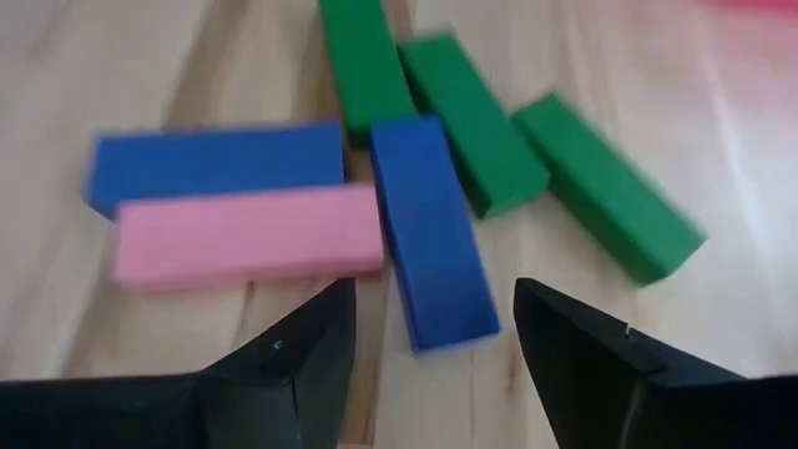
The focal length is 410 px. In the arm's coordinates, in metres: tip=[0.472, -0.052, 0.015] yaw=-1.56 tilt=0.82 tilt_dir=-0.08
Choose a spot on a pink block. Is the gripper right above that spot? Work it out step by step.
Pink block: pixel (243, 237)
Going straight down, the gripper lands at: (444, 299)
Offset right in the picture ~ -0.058 m
Offset up in the picture ~ 0.017 m
Picture right, in the arm's axes = (cos(yaw), sin(yaw)) = (cos(-1.56), sin(-1.56)) = (0.011, -1.000)
Picture up, in the arm's axes = (-sin(yaw), cos(yaw)) = (1.000, 0.011)
Move = offset right * picture right + offset up * picture up = -0.058 * (0.011, -1.000) + 0.017 * (1.000, 0.011) = (0.016, 0.058) m
New position = tip + move = (0.472, -0.052) + (0.016, 0.058) = (0.488, 0.006) m
Distance to move = sqrt(0.016**2 + 0.058**2) = 0.060 m
Lined up (within 0.02 m)? 0.060 >= 0.02, so no
